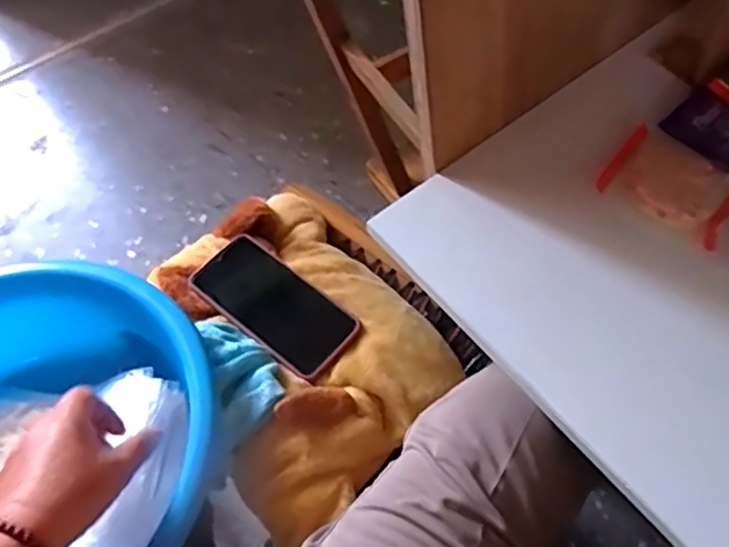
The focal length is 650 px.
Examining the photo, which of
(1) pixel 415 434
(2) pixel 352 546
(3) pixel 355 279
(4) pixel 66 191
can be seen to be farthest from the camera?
(4) pixel 66 191

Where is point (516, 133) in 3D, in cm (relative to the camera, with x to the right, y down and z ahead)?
(14.5, -13.3, 61.3)

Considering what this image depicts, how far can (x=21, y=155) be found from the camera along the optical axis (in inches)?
50.35

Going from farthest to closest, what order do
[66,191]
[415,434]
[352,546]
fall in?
1. [66,191]
2. [415,434]
3. [352,546]

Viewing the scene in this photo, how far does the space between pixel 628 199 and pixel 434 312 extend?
216 mm

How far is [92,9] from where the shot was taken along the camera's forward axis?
1568 millimetres

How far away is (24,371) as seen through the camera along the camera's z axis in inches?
24.51

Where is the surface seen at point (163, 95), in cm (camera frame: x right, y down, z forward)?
(-40.1, -35.8, 134.3)

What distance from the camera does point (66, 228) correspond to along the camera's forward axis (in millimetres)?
1167

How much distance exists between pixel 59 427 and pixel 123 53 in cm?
119.0

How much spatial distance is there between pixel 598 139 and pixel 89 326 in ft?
1.678

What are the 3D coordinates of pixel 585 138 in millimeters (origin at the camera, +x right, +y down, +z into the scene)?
(209, -127, 603)

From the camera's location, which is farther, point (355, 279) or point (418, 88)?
point (355, 279)

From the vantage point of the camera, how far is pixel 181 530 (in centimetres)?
46.9

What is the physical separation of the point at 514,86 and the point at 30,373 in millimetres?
520

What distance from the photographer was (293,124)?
1.258 metres

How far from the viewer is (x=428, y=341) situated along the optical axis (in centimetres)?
60.4

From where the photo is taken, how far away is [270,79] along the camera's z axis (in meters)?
1.366

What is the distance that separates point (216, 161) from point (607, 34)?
79.4cm

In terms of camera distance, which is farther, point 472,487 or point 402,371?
point 402,371

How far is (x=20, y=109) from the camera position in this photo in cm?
135.3

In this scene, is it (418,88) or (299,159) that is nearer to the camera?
(418,88)

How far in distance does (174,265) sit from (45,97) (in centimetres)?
91.1
